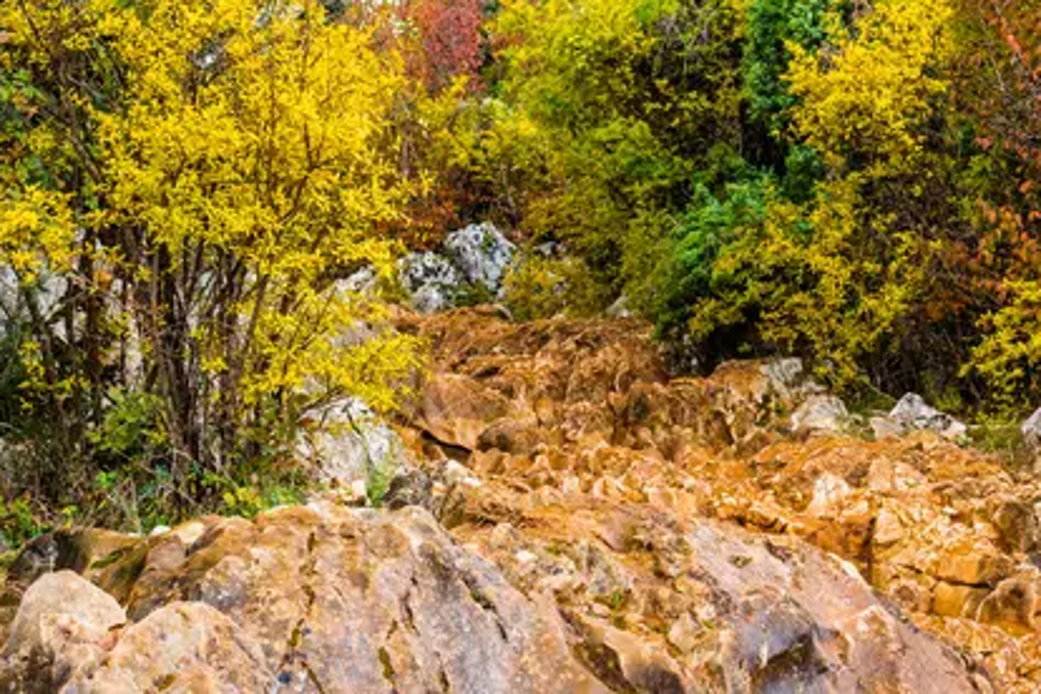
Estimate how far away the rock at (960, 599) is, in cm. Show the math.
Edges: (933, 587), (988, 593)
Actual size: about 34.4 cm
Apparent size = sqrt((988 - 933)^2 + (593 - 587)^2) = 55 px
Focal length: about 1370 px
Distance = focal length * actual size / apparent size = 1370 * 34.4 / 55 = 856.9 cm
